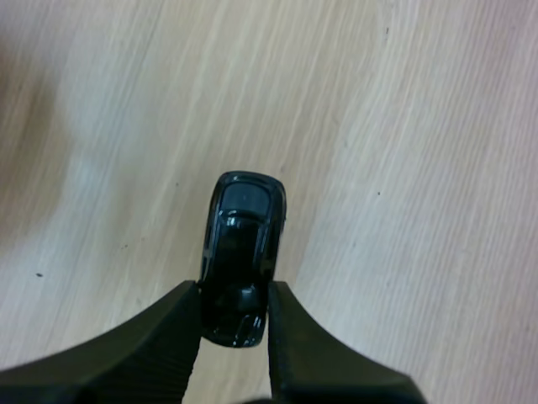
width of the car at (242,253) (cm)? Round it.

3 cm

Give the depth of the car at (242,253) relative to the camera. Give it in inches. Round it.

5 in from the camera.

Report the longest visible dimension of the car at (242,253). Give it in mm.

It's 66 mm long.

